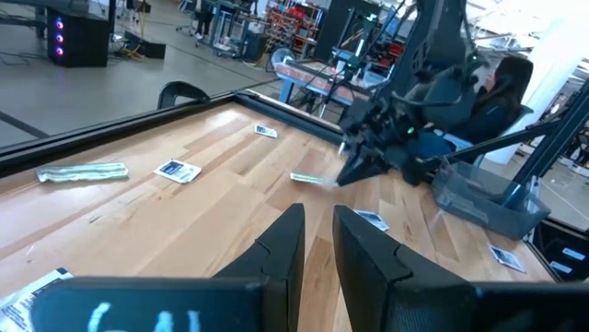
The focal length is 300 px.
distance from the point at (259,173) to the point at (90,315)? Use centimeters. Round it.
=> 46 cm
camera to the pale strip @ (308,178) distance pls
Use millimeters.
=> 533 mm
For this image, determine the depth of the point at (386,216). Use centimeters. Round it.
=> 52 cm
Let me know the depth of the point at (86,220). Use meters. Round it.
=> 0.29 m
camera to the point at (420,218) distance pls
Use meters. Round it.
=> 0.55 m
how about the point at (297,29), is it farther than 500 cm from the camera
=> nope
